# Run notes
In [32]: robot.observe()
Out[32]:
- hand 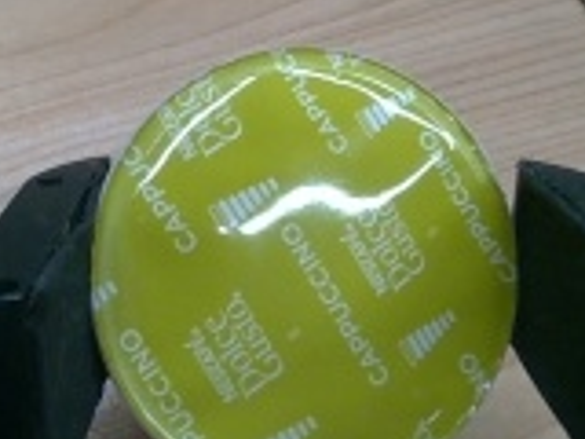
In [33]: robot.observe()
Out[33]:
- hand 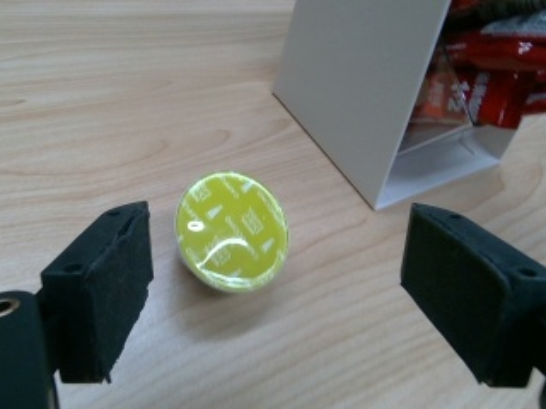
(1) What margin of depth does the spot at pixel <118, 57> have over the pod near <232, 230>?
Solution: About 11.8 cm.
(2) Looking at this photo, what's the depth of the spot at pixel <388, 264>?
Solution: About 21.1 cm.
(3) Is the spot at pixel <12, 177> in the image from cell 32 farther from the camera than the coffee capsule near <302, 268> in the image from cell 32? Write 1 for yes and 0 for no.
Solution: 1
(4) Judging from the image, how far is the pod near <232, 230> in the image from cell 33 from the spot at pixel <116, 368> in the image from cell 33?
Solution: About 7.2 cm.
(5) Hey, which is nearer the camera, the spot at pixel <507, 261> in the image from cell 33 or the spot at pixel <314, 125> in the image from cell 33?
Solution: The spot at pixel <507, 261> in the image from cell 33.
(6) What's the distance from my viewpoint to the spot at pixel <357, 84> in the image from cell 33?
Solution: About 21.5 cm.
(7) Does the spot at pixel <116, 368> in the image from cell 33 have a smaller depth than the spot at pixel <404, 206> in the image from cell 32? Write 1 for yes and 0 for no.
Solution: 0
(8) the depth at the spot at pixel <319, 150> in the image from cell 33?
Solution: About 25.8 cm.
